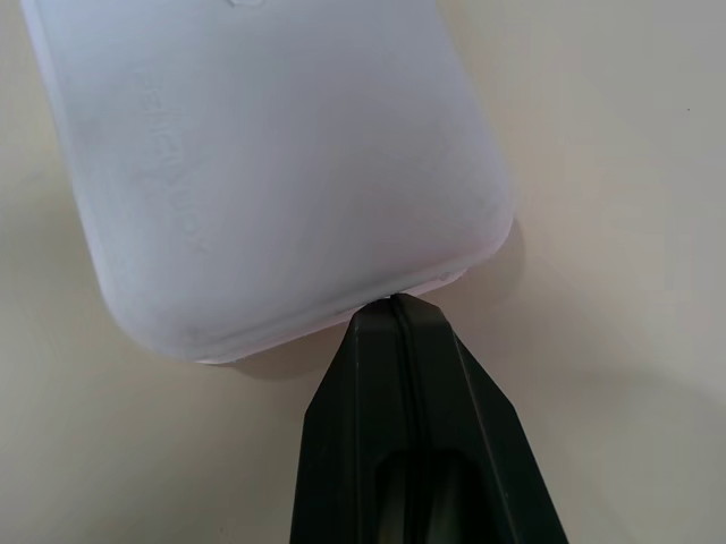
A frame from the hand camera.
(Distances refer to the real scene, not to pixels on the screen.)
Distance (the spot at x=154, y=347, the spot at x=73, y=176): 3.6 cm
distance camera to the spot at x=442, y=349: 6.9 cm
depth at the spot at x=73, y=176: 8.2 cm
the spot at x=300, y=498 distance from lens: 5.5 cm
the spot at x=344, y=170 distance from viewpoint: 8.4 cm
